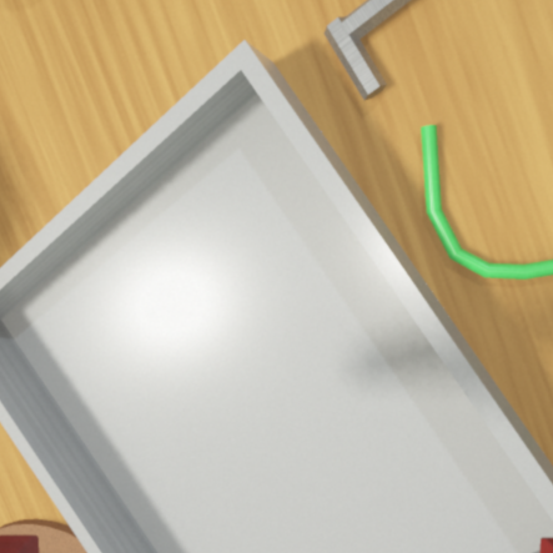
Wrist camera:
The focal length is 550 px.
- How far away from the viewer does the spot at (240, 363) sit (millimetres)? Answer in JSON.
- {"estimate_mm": 183}
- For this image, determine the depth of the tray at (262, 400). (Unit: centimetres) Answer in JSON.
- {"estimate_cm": 18.2}
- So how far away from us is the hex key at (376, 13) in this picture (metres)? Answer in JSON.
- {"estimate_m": 0.154}
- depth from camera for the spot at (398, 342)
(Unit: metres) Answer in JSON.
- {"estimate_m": 0.166}
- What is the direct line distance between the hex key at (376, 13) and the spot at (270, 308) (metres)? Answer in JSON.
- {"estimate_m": 0.091}
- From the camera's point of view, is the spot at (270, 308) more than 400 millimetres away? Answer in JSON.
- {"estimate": false}
